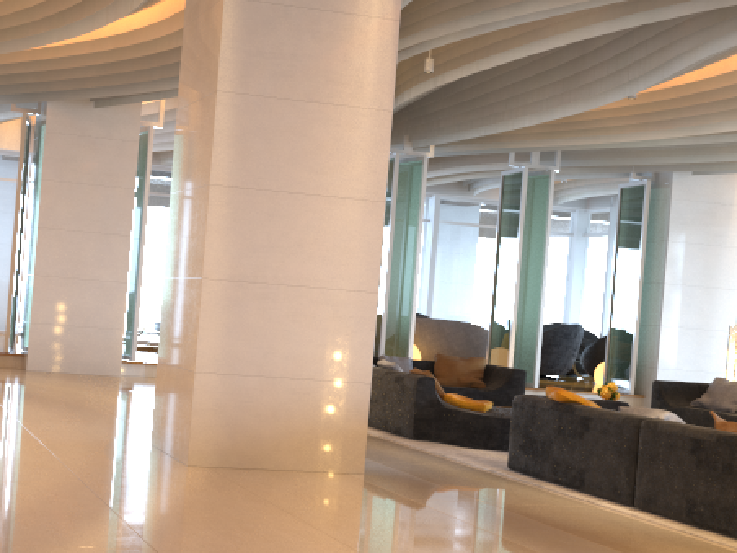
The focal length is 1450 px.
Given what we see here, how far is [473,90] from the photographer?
58.8 feet

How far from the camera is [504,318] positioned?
70.8ft

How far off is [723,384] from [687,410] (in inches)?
28.0

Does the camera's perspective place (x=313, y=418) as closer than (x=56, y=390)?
Yes

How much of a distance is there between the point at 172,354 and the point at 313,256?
131 centimetres

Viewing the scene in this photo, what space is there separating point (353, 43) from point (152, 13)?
5.56 meters

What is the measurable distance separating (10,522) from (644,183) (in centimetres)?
1662

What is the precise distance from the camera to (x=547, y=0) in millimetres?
11143

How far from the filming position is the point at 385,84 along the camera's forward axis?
998 centimetres

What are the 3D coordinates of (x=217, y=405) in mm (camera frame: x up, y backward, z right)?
(-860, -9589, -1008)

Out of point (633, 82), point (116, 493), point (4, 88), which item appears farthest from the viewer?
point (4, 88)

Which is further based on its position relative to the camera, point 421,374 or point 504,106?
point 504,106

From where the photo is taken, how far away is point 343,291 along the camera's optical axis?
989 centimetres

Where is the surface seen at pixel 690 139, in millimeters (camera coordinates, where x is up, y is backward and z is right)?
(1692, -18393, 3964)

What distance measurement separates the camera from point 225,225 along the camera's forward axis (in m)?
9.60

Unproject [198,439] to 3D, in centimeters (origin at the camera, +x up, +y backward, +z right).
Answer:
(-109, -954, -113)

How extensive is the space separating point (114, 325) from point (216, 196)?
971 cm

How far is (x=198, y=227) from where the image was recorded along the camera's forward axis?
978 centimetres

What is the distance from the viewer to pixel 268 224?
9704 millimetres

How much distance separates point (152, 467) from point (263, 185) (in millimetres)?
2018

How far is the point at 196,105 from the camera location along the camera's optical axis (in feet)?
33.2

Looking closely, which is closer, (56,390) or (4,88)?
(56,390)

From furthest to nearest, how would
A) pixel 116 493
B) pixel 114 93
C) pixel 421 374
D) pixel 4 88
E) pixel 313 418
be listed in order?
pixel 4 88, pixel 114 93, pixel 421 374, pixel 313 418, pixel 116 493
